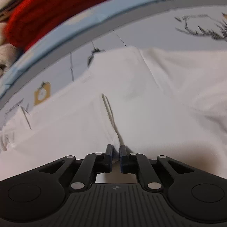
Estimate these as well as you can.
Say the depth of point (16, 69). (in mm)
Answer: Estimated at 442 mm.
What's the camera depth reading for the pale printed cloth at (152, 30)? (in mm)
Answer: It's about 265 mm away.
Please determine whether point (15, 130) is closer to the camera than point (104, 36).
Answer: yep
If you stretched a string from the pale printed cloth at (152, 30) straight to point (16, 69), how long would it be? (in mm)
Answer: Around 555 mm, point to point.
Say which is more distant from the camera: point (146, 52) or point (44, 25).
Answer: Point (44, 25) is the more distant one.
distance from point (44, 25) to point (104, 36)? (in mm)
Answer: They're about 400 mm apart.
What margin of depth does point (174, 41) have over point (191, 52)? (in mm)
Answer: Looks like 33 mm.
